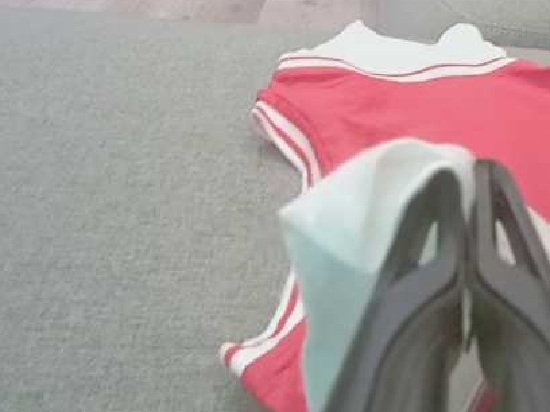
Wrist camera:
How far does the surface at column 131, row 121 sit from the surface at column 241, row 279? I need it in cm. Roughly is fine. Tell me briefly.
Straight line: 13 centimetres.
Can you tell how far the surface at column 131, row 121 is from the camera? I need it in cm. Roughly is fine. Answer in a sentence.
The camera is 36 centimetres from the surface at column 131, row 121.
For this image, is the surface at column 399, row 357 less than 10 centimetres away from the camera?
yes
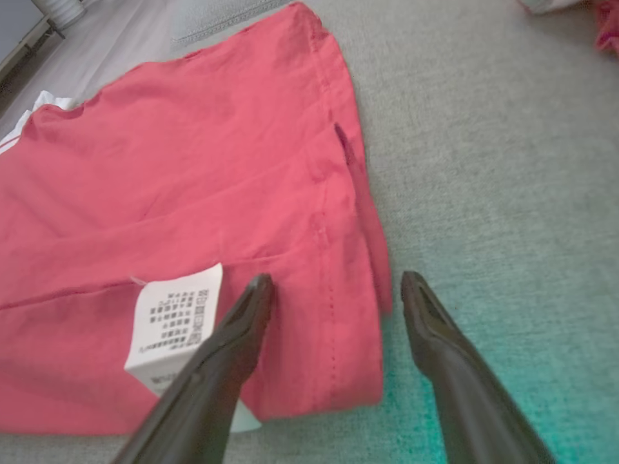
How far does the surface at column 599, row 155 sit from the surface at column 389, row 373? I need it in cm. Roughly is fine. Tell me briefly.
Straight line: 11 centimetres.
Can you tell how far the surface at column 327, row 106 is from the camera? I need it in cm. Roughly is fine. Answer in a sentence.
The camera is 16 centimetres from the surface at column 327, row 106.
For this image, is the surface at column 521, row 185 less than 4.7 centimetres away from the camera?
no
